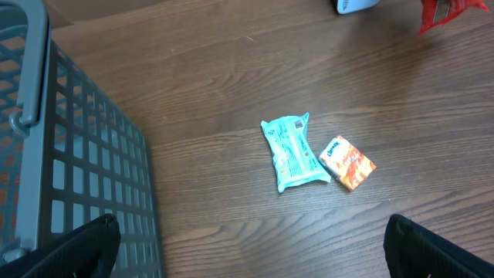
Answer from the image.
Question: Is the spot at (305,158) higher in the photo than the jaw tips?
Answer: Yes.

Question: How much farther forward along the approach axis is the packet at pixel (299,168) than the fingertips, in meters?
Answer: 0.261 meters.

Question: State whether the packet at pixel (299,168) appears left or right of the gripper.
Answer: It's right for the packet at pixel (299,168).

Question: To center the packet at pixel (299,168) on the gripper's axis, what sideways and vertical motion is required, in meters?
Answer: Go 0.080 meters right and 0.141 meters down.

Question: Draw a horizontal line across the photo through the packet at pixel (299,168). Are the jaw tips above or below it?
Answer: The jaw tips appear below the packet at pixel (299,168) in the photo.

